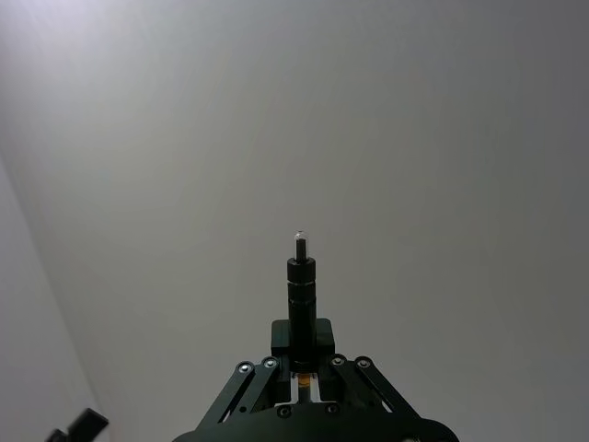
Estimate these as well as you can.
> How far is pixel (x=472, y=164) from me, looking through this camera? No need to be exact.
Approx. 0.29 m
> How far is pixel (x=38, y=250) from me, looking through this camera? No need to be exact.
Approx. 0.82 m
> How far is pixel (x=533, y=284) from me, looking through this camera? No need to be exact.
Approx. 0.28 m
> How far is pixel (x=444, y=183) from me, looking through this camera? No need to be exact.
Approx. 0.30 m
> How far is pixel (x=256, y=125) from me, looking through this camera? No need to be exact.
Approx. 0.39 m
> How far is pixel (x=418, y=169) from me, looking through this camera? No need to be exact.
Approx. 0.31 m
